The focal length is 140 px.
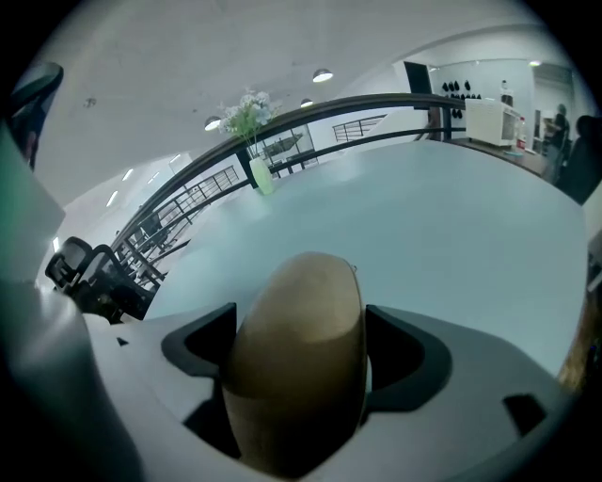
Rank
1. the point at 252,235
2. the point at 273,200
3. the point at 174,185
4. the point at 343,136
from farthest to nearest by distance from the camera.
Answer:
the point at 343,136 > the point at 174,185 > the point at 273,200 > the point at 252,235

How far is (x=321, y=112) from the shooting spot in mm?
548

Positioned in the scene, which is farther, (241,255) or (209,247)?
(209,247)

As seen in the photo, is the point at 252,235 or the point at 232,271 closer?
the point at 232,271

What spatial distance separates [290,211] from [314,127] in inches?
288.76

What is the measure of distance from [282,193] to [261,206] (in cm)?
8.3

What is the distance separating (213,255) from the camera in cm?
32.2

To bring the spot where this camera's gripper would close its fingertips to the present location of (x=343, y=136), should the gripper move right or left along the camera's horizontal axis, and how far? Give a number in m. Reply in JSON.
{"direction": "right", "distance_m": 1.799}

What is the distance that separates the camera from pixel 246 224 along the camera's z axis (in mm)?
378

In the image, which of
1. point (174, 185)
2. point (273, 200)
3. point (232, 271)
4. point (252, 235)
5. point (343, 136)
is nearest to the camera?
point (232, 271)

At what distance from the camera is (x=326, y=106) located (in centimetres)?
54.1

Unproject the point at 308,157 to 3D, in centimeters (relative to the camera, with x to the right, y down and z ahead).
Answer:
(3.2, -43.4, 70.3)

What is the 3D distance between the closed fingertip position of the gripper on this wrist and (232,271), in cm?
19.1

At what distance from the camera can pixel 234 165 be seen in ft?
21.29

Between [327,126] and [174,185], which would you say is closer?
[174,185]

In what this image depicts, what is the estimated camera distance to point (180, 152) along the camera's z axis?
3.12m

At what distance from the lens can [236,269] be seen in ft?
0.82

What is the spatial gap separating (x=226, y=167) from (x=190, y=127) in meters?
2.75

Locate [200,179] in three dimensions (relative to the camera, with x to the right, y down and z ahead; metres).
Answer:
(-3.699, -2.159, 4.332)

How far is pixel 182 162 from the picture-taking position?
387.0cm

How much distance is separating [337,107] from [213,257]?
2.708 ft

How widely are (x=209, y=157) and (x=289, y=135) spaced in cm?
703.0

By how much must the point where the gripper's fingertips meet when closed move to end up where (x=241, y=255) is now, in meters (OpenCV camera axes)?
(-0.119, -0.017, 0.173)

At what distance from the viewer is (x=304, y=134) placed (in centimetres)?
592.7

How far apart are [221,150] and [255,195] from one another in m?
0.33

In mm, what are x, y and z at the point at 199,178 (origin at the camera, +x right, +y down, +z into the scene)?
(-3733, -2193, 4311)
